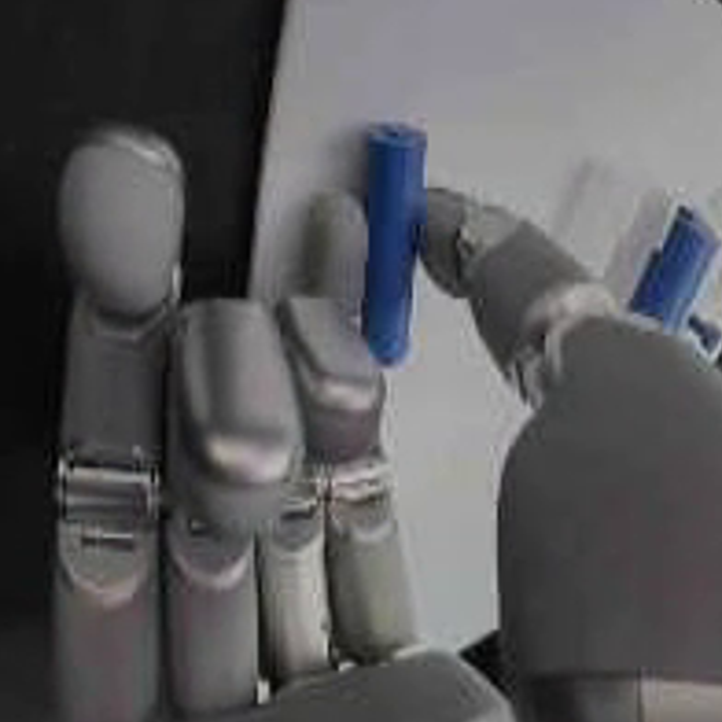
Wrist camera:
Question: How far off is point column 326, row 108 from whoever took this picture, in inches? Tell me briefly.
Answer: From where the picture was taken, point column 326, row 108 is about 4.3 inches away.

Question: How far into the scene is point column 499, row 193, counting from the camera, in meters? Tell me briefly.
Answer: Point column 499, row 193 sits 0.147 meters from the camera.

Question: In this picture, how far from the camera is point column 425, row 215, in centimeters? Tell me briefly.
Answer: Seen from the camera, point column 425, row 215 lies at a depth of 12.4 centimeters.

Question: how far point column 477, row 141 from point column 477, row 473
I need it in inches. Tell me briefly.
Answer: Between point column 477, row 141 and point column 477, row 473, the distance is 5.1 inches.

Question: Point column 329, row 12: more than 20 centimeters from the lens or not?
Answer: no

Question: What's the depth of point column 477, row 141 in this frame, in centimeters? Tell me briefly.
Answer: The range from the camera to point column 477, row 141 is 13.3 centimeters.

